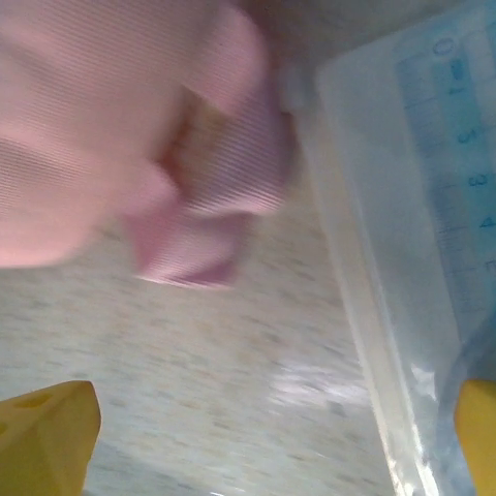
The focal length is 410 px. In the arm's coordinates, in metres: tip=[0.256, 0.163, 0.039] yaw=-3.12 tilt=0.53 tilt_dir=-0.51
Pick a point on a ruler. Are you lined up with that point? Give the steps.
Ruler: at (487, 156)
Where the gripper would land: (324, 348)
Offset right in the picture ~ 0.039 m
Offset up in the picture ~ 0.054 m
Picture right, in the arm's axes = (cos(yaw), sin(yaw)) = (cos(-3.12), sin(-3.12)) = (-1.000, -0.022)
Picture up, in the arm's axes = (-sin(yaw), cos(yaw)) = (0.022, -1.000)
Move = offset right * picture right + offset up * picture up = 0.039 * (-1.000, -0.022) + 0.054 * (0.022, -1.000) = (-0.038, -0.055) m
New position = tip + move = (0.256, 0.163) + (-0.038, -0.055) = (0.218, 0.108) m
Distance to move = sqrt((-0.038)**2 + (-0.055)**2) = 0.067 m
Lined up (within 0.02 m)? 0.067 >= 0.02, so no
